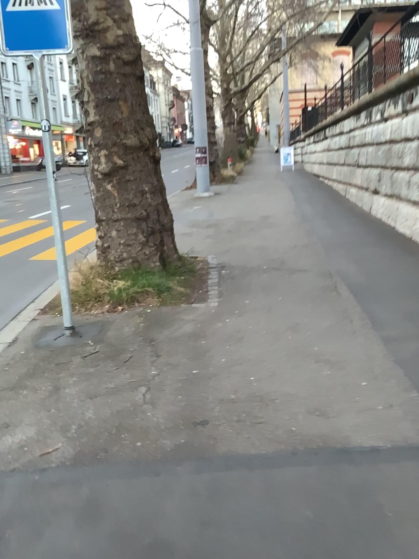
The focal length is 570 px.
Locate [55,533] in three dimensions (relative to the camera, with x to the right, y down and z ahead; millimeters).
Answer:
(-623, 1027, 2311)

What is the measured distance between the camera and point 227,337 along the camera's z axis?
176 inches

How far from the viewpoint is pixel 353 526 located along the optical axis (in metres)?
2.18

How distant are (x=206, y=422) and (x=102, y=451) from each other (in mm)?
579

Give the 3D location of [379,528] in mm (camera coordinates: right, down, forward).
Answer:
(647, 948, 2152)

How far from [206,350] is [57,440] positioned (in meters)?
1.44

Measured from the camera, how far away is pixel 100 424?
323 cm

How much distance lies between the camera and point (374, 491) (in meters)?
2.38

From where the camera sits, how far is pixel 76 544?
7.33ft

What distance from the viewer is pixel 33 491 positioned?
8.68 feet

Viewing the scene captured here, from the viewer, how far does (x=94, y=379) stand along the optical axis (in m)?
3.86

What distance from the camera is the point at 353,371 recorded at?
3598 mm

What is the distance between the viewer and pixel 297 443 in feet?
9.28

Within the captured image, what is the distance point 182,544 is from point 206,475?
0.48m

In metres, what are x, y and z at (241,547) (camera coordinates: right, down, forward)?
(0.12, 1.00, 2.13)

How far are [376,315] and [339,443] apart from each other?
1.98 m
